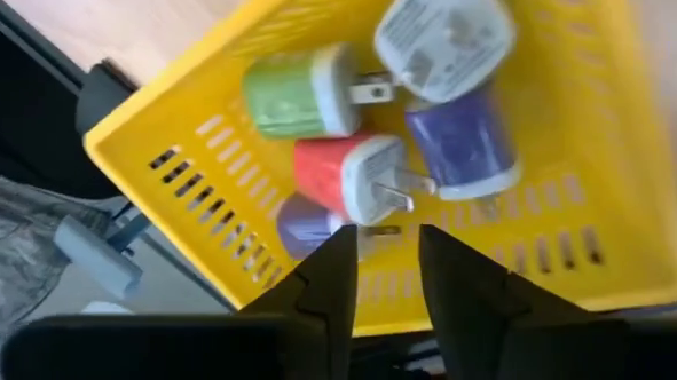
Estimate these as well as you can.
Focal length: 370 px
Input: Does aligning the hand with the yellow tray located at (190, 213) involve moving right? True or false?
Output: false
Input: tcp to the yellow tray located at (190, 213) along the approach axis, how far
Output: 3.9 cm
